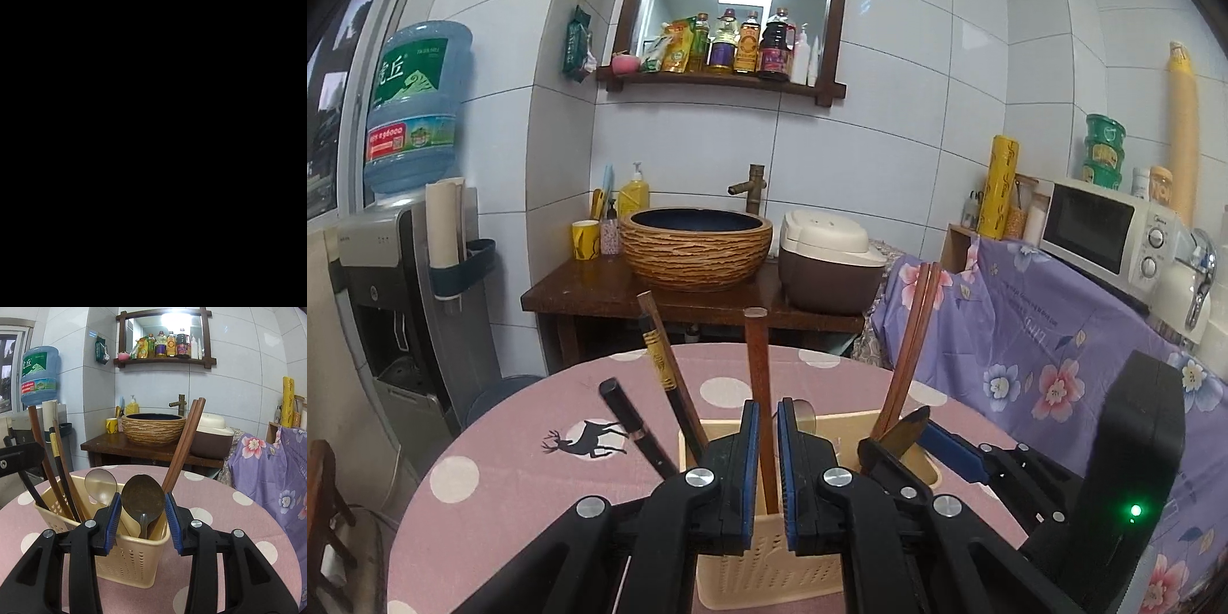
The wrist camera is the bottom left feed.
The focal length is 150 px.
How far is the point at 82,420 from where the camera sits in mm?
795

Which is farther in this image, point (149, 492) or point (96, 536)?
point (149, 492)

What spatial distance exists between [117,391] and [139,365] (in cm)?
29.0

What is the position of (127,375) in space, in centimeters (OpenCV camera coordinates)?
(-19.7, -67.5, 99.9)

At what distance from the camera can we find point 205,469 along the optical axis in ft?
2.25

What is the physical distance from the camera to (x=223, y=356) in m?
0.78

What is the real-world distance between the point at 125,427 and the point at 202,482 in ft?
1.67

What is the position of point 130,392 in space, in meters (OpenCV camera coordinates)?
(-0.177, -0.541, 1.048)

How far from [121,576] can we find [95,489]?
0.431 ft

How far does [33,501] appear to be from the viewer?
0.983 feet

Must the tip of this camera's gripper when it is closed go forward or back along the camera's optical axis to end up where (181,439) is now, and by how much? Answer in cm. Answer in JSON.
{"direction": "forward", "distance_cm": 1.9}

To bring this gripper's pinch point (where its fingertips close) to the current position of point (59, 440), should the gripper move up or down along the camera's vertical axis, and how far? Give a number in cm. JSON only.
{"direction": "up", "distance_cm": 6.2}

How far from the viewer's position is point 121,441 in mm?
843

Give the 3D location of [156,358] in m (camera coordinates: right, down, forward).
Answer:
(0.031, -0.705, 0.822)

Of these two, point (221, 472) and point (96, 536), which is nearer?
point (96, 536)

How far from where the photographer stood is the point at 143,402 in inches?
41.66

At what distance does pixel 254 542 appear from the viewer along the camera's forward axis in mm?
222

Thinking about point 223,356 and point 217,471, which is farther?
point 223,356

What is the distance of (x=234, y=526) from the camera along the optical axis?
27.7cm

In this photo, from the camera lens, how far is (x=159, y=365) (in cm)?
91.8

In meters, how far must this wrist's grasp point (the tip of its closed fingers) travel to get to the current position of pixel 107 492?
0.05

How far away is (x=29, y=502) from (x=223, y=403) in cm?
120.9

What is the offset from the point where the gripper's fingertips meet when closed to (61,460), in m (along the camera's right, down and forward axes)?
(-0.108, -0.035, 0.029)

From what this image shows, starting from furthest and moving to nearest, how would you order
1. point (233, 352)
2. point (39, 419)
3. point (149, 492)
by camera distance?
point (233, 352) → point (39, 419) → point (149, 492)

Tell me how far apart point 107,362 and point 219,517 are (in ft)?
3.76

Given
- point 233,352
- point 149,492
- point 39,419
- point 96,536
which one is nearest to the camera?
point 96,536

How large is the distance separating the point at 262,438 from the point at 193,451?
2.532 feet
